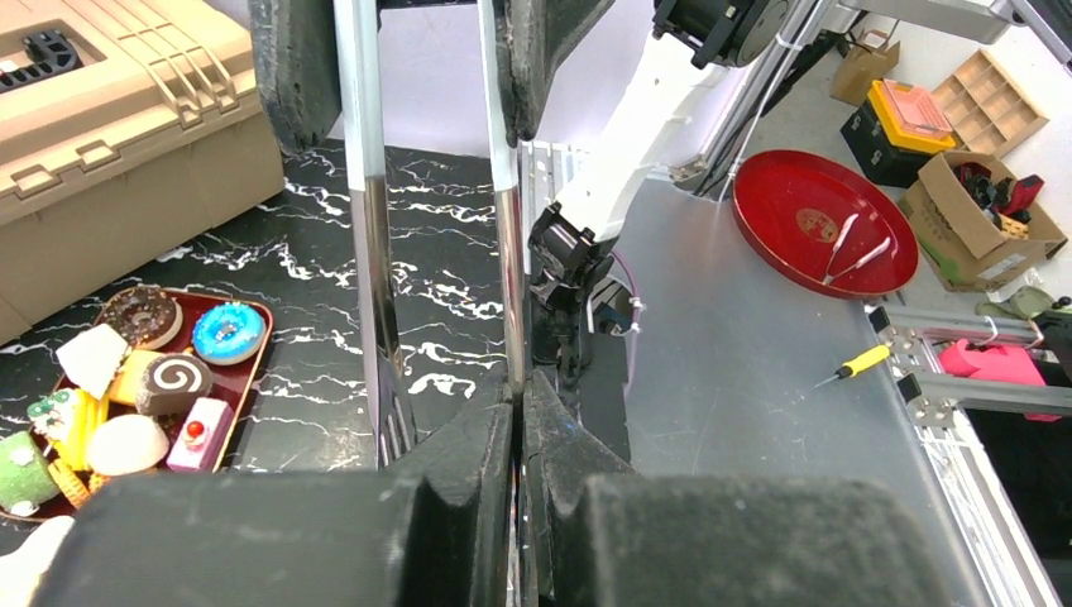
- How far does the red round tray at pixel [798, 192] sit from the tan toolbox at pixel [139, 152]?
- The distance is about 0.896 m.
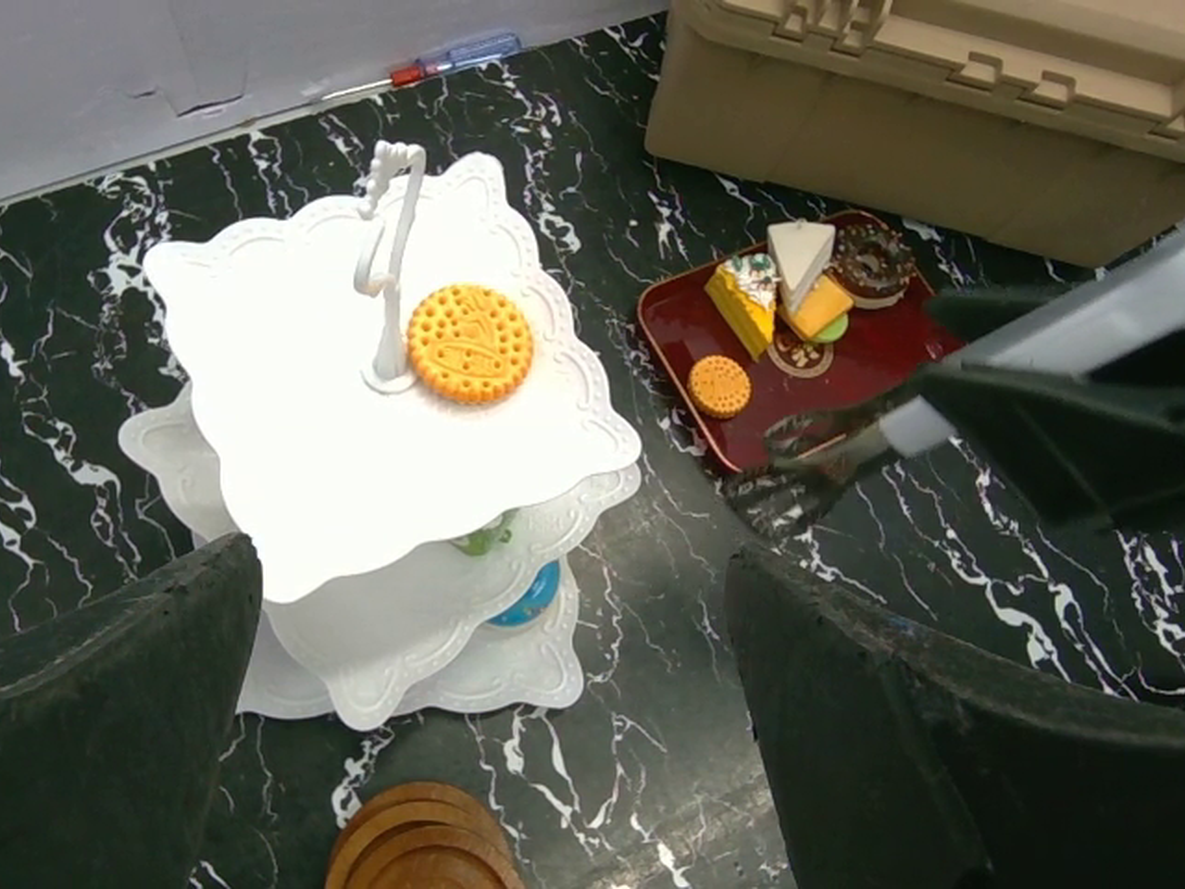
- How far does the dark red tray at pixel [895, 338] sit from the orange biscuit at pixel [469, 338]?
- The distance is about 0.472 m.
